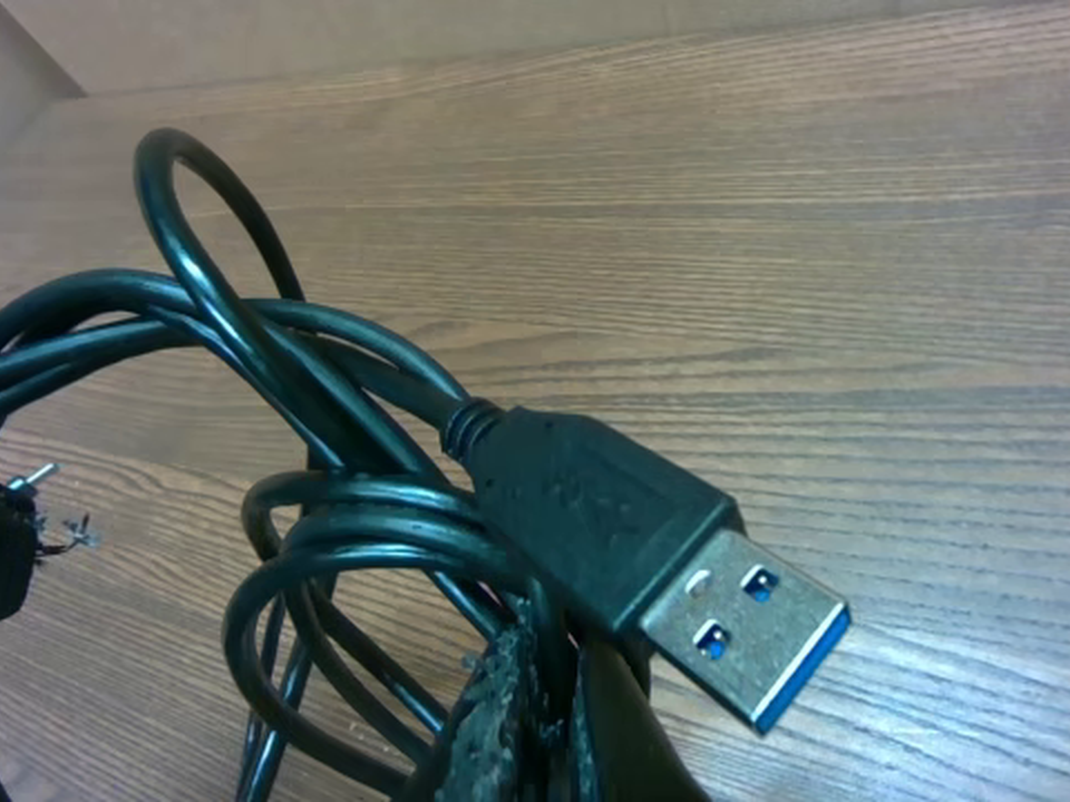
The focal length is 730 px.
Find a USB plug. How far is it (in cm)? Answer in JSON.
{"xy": [625, 531], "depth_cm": 8.6}
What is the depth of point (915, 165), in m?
0.37
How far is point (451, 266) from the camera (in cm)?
44.7
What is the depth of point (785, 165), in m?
0.40
